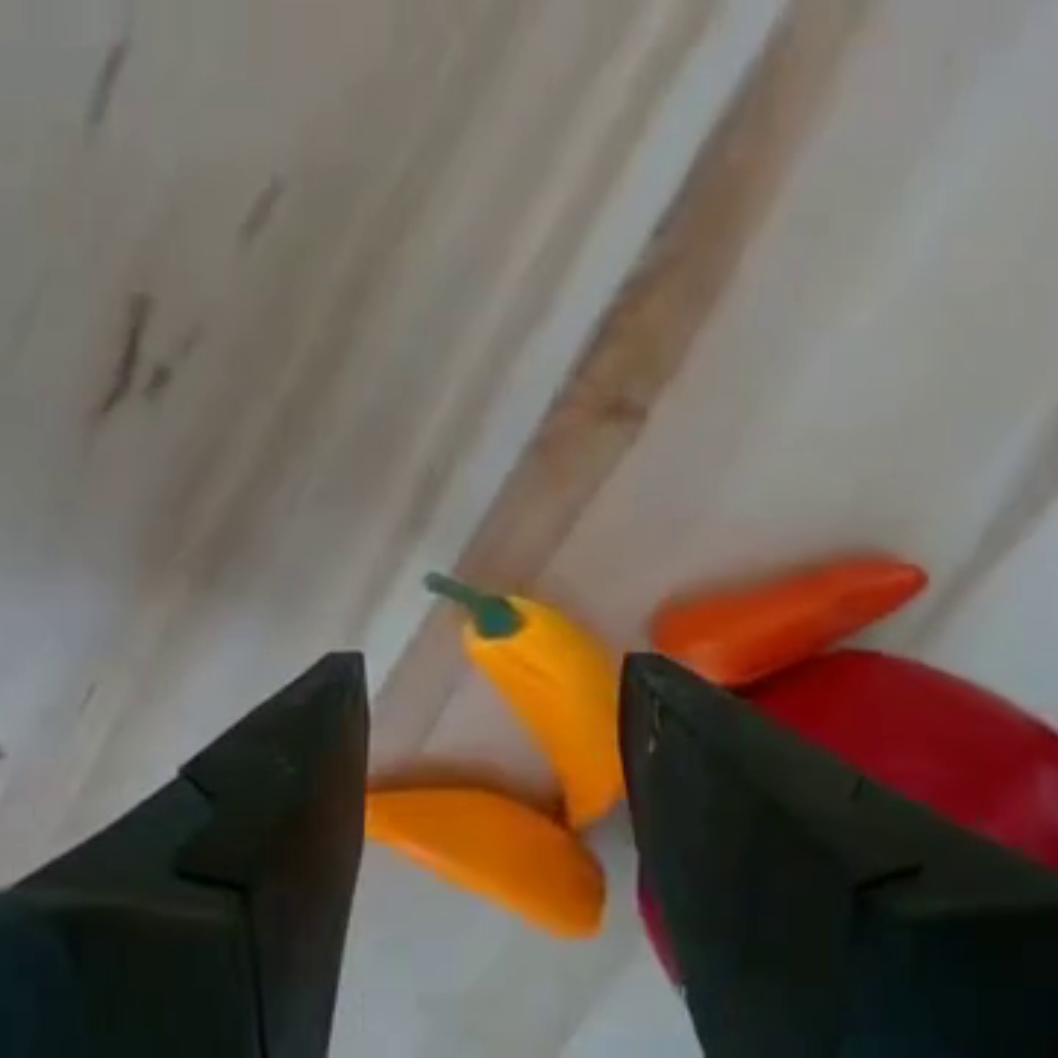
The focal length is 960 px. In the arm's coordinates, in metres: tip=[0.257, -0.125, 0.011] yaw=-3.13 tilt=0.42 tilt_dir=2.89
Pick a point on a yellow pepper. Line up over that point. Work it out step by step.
Yellow pepper: pixel (551, 700)
Going straight down, the gripper lands at: (422, 607)
Offset right in the picture: about 0.014 m
Offset up in the picture: about -0.011 m
Picture right, in the arm's axes = (cos(yaw), sin(yaw)) = (cos(-3.13), sin(-3.13)) = (-1.000, -0.012)
Picture up, in the arm's axes = (-sin(yaw), cos(yaw)) = (0.012, -1.000)
Move = offset right * picture right + offset up * picture up = 0.014 * (-1.000, -0.012) + (-0.011) * (0.012, -1.000) = (-0.014, 0.011) m
New position = tip + move = (0.257, -0.125) + (-0.014, 0.011) = (0.243, -0.114) m
Length of the move = sqrt((-0.014)^2 + 0.011^2) = 0.018 m
Lined up to begin with (within 0.02 m)? 0.018 < 0.02, so yes
